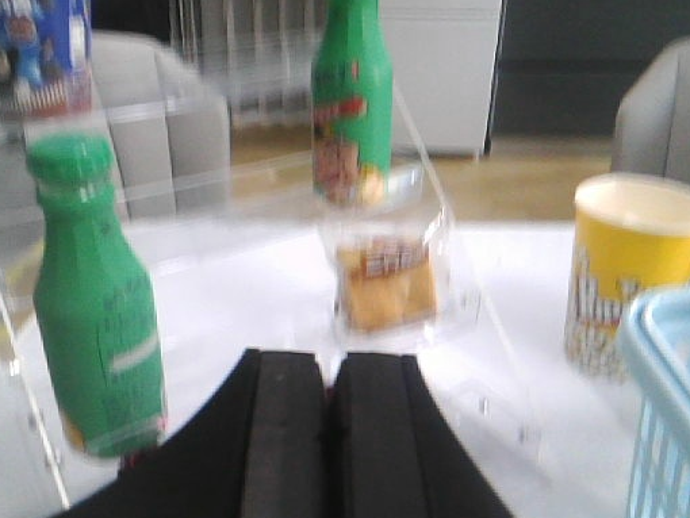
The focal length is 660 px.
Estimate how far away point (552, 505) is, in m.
0.521
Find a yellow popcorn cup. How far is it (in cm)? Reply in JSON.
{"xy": [644, 225], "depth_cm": 55.6}
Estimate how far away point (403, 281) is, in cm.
52.0
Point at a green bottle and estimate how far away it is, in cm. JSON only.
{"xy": [94, 291], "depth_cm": 36.8}
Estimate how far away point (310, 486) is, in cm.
8.1
